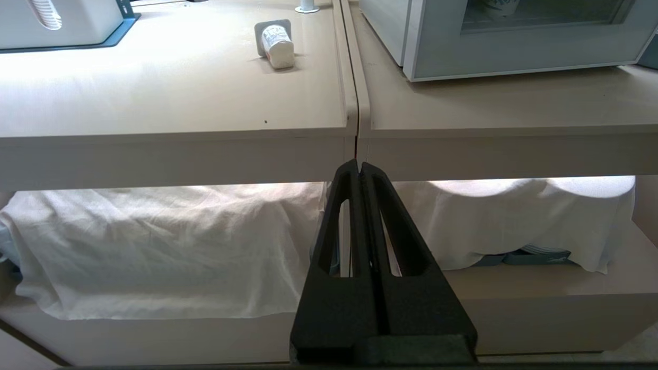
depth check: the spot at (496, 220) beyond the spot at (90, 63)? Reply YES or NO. YES.
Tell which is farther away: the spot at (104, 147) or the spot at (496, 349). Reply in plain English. Looks like the spot at (496, 349).
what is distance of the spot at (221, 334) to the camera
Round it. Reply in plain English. It's roughly 89 cm from the lens.
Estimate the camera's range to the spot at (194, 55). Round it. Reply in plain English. Approximately 62 cm.
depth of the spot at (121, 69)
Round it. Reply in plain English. I'd estimate 59 cm.
